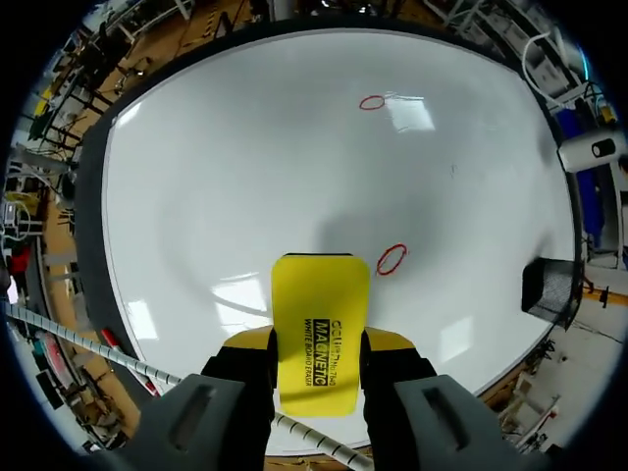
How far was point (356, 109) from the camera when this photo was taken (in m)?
0.177

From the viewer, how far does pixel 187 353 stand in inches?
6.90

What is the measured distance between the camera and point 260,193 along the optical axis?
6.92 inches

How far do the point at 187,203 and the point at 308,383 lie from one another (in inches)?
7.39

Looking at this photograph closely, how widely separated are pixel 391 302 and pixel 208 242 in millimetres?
180

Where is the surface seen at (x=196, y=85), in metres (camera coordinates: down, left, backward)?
(-0.197, 0.156, -0.173)

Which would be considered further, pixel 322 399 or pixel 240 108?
pixel 240 108

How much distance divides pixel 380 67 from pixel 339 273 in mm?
247

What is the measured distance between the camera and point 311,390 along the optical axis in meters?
0.090

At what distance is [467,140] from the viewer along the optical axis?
179mm

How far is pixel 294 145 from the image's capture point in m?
0.176

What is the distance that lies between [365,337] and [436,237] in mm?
136

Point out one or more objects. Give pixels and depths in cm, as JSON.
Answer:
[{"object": "eraser", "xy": [322, 304], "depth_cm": 9.3}]

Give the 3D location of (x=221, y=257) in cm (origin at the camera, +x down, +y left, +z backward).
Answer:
(1.6, 9.0, -17.6)

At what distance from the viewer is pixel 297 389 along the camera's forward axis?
0.296 feet

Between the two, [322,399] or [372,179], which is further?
[372,179]

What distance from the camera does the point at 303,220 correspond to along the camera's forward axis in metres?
0.177
